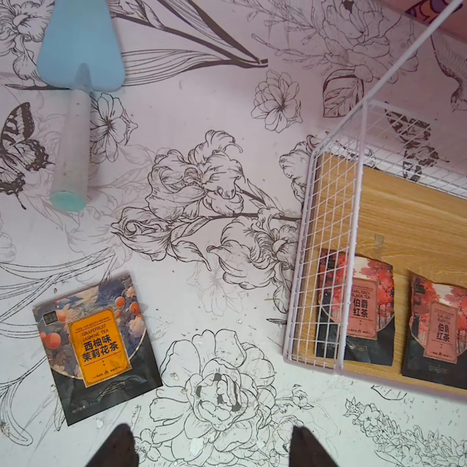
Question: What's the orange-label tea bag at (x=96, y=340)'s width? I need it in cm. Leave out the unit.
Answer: 3.7

